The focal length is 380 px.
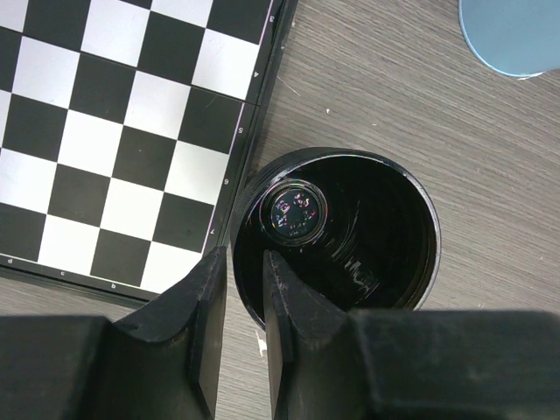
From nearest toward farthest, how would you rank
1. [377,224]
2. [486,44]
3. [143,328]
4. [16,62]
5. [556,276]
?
[143,328] < [377,224] < [16,62] < [486,44] < [556,276]

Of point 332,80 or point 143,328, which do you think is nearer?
point 143,328

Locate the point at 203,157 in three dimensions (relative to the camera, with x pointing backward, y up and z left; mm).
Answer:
(-248, 35, 51)

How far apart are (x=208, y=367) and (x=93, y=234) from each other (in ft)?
0.648

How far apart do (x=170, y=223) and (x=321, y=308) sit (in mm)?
185

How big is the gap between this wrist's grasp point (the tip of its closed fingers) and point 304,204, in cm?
9.3

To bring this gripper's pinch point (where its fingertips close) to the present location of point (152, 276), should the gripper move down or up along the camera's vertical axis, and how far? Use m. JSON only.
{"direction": "down", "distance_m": 0.027}

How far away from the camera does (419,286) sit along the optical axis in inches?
6.71

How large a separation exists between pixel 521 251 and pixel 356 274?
19.9cm

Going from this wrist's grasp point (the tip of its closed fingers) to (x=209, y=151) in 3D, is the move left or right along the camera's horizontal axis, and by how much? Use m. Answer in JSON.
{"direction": "left", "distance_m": 0.032}

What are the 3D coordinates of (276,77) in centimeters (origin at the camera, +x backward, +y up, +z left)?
(-26.7, 9.3, 0.3)

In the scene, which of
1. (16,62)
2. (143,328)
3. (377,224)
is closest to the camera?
(143,328)

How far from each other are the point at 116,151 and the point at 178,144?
4.0 centimetres

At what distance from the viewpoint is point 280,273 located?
11.4cm

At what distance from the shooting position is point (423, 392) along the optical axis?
0.102 feet

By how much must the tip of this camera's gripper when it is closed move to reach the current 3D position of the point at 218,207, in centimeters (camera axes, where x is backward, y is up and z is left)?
(-10.7, 2.0, 2.8)

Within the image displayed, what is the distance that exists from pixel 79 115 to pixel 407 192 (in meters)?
0.201

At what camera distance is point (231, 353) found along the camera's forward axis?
0.299m

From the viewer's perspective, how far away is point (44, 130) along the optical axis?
0.229m

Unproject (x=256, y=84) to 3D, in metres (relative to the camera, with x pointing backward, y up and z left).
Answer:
(-0.246, 0.082, 0.015)

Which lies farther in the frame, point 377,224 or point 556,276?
point 556,276

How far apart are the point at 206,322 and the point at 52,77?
22.1cm

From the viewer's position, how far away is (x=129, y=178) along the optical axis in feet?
0.797

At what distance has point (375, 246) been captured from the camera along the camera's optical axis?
0.198 metres

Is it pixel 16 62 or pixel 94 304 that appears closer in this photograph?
pixel 16 62

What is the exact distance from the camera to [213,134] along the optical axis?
0.810ft

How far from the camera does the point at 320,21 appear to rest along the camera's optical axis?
26.6cm
